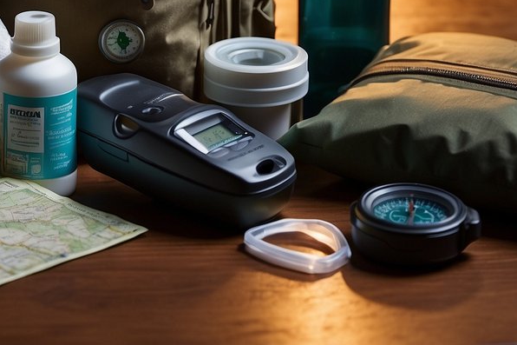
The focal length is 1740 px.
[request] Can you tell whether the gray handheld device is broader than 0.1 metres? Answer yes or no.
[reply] no
